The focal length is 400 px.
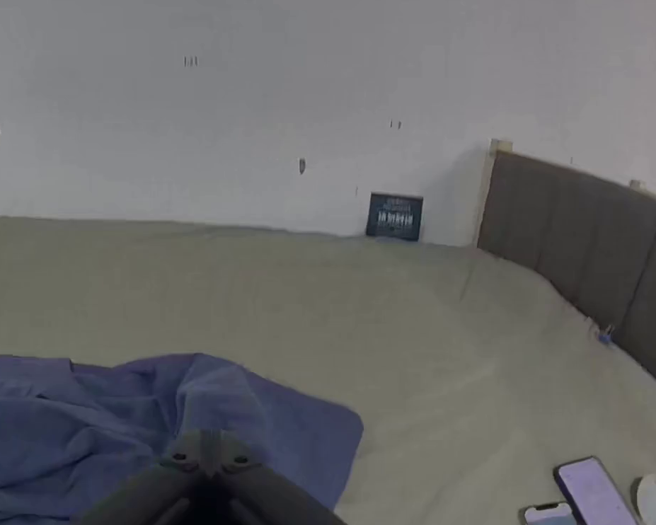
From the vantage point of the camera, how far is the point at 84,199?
104.8 cm

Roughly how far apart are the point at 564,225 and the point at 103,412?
0.970 meters

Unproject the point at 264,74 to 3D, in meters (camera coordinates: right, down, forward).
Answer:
(-0.157, -0.528, 1.045)

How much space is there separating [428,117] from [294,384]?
38.62 inches

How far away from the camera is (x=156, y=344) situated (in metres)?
0.511

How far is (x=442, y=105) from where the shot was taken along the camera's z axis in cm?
118.3

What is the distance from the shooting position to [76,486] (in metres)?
0.269

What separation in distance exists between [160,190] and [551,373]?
106.3cm

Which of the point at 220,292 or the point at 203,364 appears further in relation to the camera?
the point at 220,292

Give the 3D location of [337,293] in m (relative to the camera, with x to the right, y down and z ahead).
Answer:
(0.020, 0.059, 0.767)

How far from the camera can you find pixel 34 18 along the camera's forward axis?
2.668ft

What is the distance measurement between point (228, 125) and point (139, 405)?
0.903m

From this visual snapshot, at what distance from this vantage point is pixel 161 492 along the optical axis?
0.072 metres

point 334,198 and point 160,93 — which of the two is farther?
point 334,198

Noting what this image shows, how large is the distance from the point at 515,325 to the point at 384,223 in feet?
2.049

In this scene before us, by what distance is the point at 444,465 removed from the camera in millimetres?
409

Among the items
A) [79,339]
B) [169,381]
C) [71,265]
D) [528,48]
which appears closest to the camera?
[169,381]

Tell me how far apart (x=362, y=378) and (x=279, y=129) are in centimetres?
80.7

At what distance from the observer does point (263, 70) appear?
104.0 centimetres

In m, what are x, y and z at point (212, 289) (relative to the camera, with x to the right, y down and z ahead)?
(-0.206, 0.048, 0.702)

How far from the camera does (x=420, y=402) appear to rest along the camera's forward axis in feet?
1.641

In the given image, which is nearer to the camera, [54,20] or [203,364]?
[203,364]

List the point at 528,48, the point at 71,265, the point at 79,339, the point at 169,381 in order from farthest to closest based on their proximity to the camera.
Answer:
the point at 528,48, the point at 71,265, the point at 79,339, the point at 169,381
